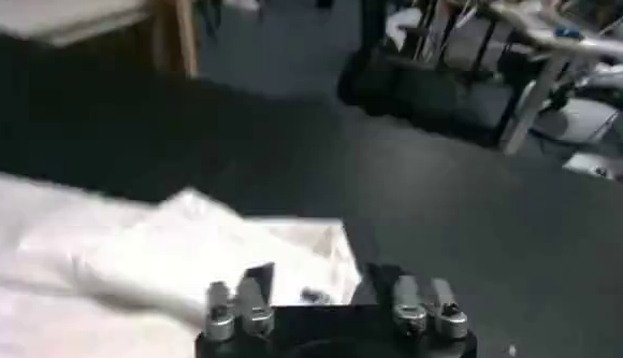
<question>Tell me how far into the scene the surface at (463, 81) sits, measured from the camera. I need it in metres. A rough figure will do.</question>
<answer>Maybe 3.52 metres.</answer>
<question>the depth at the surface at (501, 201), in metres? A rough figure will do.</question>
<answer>Estimated at 0.44 metres.</answer>
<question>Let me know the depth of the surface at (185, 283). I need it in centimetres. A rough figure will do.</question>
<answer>Roughly 25 centimetres.</answer>
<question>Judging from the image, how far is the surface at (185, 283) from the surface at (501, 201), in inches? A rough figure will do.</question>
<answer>approx 15 inches</answer>
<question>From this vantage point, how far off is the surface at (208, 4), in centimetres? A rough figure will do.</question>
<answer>Somewhere near 395 centimetres.</answer>
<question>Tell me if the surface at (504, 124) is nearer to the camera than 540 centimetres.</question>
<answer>Yep</answer>
